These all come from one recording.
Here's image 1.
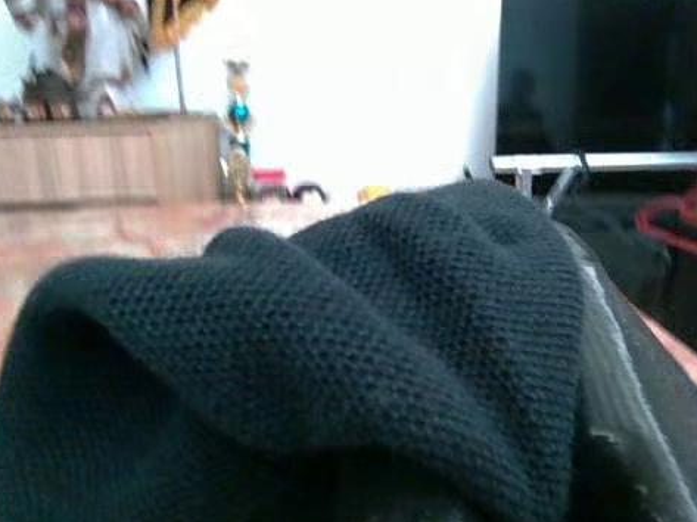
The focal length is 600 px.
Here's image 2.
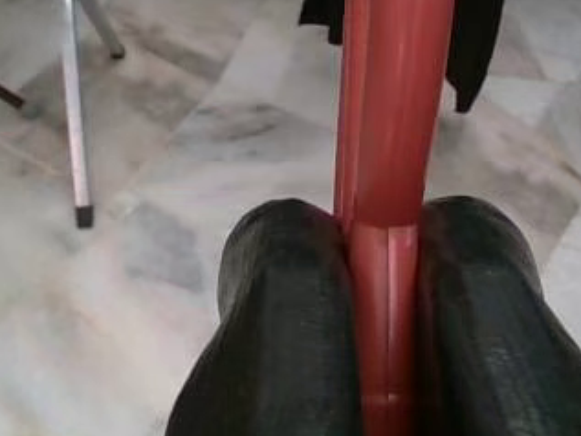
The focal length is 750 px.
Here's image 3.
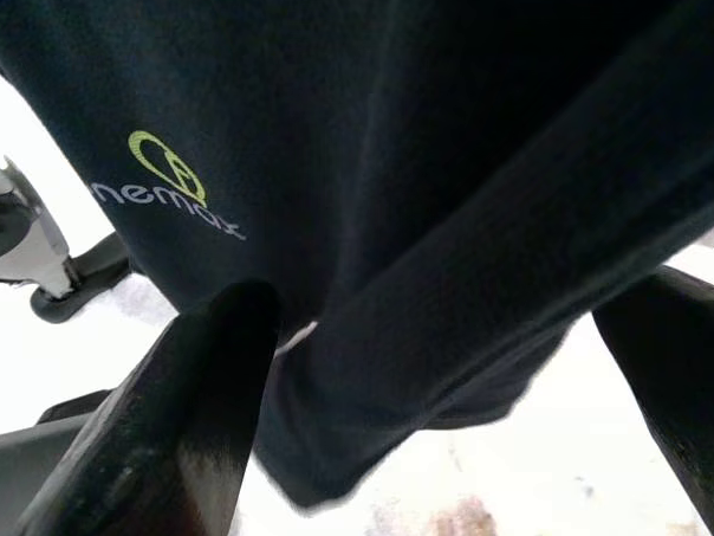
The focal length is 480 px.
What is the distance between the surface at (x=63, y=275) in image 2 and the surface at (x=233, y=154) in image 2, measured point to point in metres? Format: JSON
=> {"answer_m": 0.34}
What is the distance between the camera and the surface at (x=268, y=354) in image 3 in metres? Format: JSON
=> {"answer_m": 0.09}
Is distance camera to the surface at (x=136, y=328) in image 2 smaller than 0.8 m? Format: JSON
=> {"answer": false}
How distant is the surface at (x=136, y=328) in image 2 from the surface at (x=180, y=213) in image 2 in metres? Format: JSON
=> {"answer_m": 0.21}
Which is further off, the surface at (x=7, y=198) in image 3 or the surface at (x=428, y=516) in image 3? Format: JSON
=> {"answer": "surface at (x=428, y=516) in image 3"}
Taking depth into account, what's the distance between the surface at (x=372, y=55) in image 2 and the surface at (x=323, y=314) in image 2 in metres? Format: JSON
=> {"answer_m": 0.03}
